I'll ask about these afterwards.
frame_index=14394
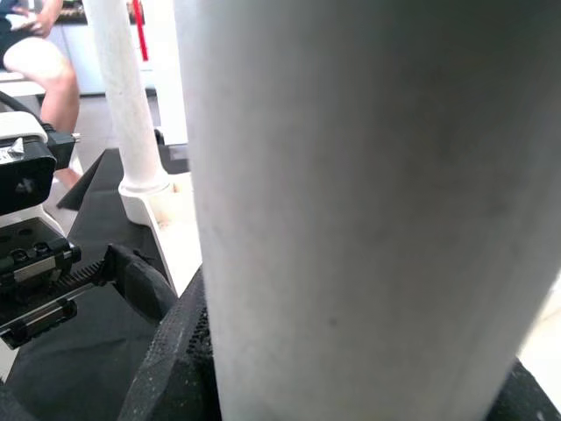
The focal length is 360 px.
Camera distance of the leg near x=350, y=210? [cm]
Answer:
Somewhere near 4.7 centimetres.
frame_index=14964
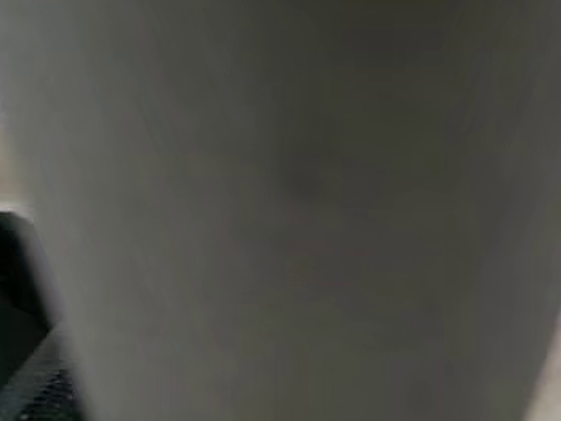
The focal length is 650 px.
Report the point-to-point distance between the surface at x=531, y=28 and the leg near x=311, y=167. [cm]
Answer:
Somewhere around 1.8 centimetres.
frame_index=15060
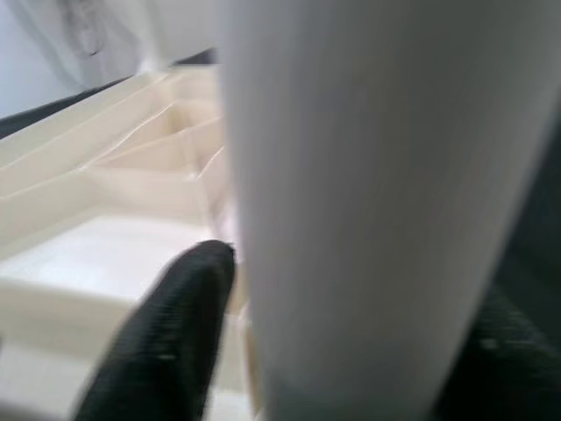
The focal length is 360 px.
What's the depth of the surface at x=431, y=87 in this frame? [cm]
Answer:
Looks like 4.5 centimetres.
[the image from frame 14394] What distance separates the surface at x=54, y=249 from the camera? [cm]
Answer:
18.6 centimetres or so.
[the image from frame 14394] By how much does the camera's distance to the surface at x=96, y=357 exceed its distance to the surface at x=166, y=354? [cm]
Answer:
Depth difference is 22.3 centimetres.
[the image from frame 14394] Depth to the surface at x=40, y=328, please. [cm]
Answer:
Roughly 18.8 centimetres from the viewpoint.
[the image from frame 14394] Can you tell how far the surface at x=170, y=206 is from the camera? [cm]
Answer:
Depth: 41.9 centimetres.
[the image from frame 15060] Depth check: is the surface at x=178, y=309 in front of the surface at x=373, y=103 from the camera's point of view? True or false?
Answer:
false
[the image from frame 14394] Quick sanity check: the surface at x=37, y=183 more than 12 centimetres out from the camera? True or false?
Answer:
true
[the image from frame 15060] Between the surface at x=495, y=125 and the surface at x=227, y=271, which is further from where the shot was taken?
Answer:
It would be the surface at x=227, y=271.
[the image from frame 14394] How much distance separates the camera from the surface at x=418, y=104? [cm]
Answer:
The surface at x=418, y=104 sits about 4.1 centimetres away.
